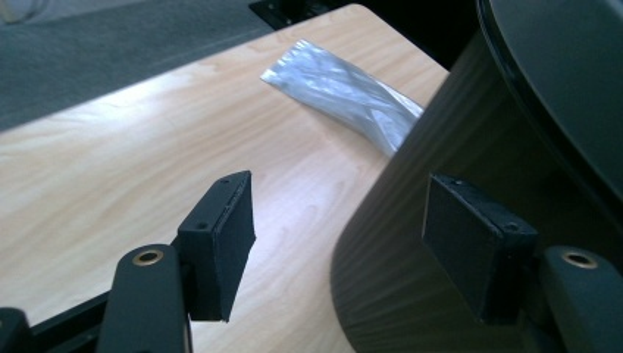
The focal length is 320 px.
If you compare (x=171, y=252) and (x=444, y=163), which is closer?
(x=171, y=252)

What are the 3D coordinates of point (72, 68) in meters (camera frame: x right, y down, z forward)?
(-0.874, -0.397, 1.158)

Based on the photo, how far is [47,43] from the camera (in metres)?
1.191

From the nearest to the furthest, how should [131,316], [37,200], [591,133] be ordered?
[131,316]
[591,133]
[37,200]

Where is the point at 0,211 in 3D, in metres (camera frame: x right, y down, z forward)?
(-0.266, 0.030, 0.272)

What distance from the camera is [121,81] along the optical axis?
1178 millimetres

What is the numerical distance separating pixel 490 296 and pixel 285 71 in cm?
41.6

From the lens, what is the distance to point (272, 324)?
0.278 metres

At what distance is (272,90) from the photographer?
0.427 m

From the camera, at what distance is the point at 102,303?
6.3 centimetres

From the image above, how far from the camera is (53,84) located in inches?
43.50

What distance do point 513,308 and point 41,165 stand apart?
1.249 ft

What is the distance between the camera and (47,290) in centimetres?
25.1

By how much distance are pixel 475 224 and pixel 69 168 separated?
0.357m

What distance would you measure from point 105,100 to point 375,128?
31.6 cm

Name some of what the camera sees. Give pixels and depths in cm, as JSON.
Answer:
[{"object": "bin wall", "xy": [454, 133], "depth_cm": 13.7}]

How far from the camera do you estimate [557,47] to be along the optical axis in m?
0.089

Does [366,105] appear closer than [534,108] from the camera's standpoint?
No
